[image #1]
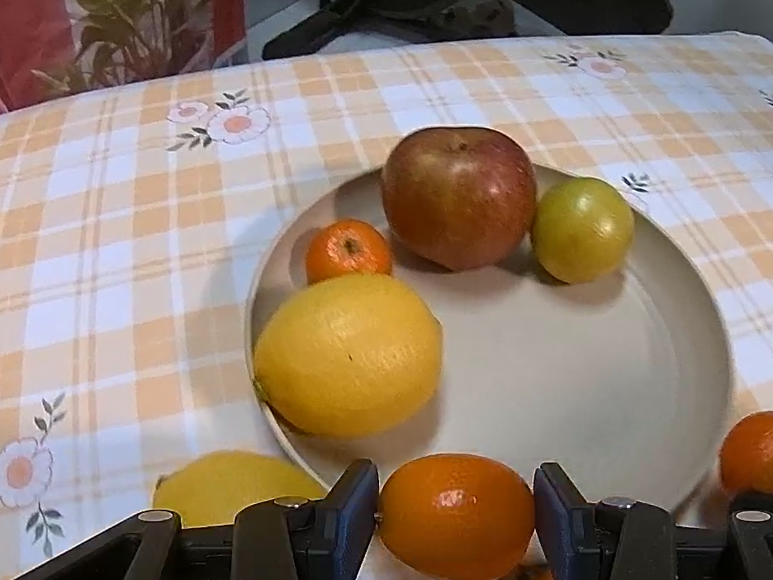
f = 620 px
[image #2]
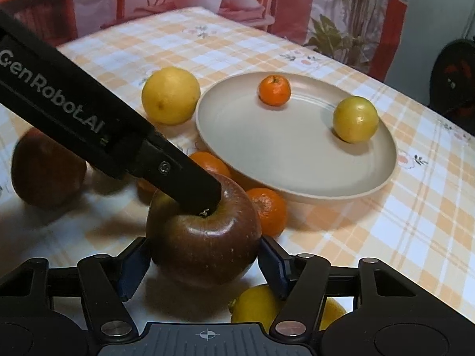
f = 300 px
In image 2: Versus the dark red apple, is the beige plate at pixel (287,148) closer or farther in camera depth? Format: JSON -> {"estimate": "farther"}
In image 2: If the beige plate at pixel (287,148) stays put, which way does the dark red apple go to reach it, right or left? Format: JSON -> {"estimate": "right"}
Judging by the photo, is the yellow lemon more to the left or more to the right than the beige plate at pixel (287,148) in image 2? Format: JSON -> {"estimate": "left"}
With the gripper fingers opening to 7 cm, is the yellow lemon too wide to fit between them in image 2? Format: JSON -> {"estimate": false}
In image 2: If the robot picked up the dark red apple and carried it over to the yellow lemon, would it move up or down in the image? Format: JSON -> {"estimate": "up"}
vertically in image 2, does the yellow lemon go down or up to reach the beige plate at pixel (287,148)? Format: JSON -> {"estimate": "down"}
